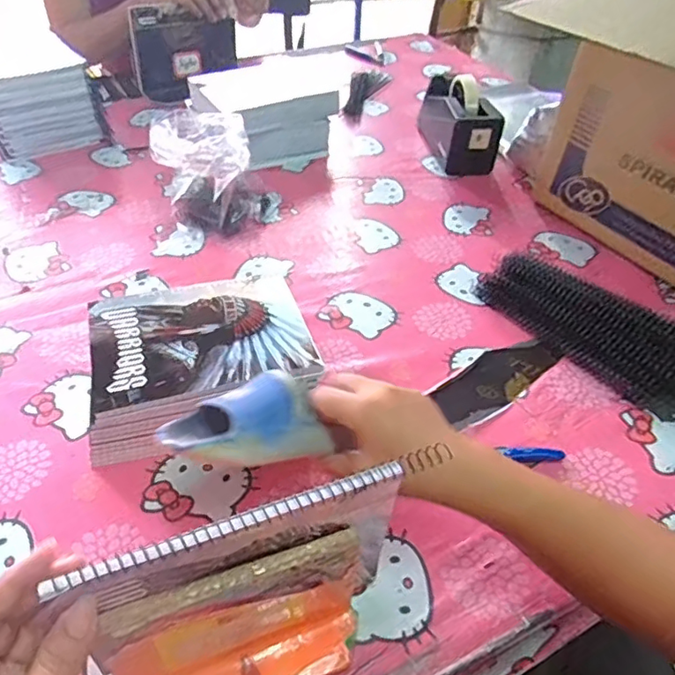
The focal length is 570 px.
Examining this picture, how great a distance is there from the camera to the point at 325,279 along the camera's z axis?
711mm

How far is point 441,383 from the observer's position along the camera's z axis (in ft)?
1.938

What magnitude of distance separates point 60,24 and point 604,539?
1.291 meters

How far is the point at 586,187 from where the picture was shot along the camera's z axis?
797 millimetres

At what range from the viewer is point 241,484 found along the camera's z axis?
0.494m

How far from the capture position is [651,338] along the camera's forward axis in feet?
2.021

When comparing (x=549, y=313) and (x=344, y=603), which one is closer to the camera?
(x=344, y=603)

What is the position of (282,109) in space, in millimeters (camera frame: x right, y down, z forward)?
(-85, -348, 868)

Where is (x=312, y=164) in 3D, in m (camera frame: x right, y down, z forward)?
(-0.042, -0.285, 0.939)

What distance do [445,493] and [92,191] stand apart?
0.700m

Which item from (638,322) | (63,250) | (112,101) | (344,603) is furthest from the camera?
(112,101)

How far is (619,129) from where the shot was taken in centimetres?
72.3

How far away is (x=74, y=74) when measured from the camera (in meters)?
0.860

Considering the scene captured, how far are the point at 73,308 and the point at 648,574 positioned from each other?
59.4cm

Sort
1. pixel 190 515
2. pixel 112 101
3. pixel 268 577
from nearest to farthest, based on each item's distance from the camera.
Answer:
pixel 268 577, pixel 190 515, pixel 112 101

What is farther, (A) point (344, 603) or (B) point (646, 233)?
(B) point (646, 233)

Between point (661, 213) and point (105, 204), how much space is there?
73.8 cm

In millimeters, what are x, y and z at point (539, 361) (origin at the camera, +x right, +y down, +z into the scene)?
(215, 26, 625)

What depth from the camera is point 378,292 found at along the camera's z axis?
69.9 cm

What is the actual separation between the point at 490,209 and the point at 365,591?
1.959ft

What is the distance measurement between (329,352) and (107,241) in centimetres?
34.9

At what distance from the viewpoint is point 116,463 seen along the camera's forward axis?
499mm

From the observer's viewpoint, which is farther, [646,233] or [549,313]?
[646,233]
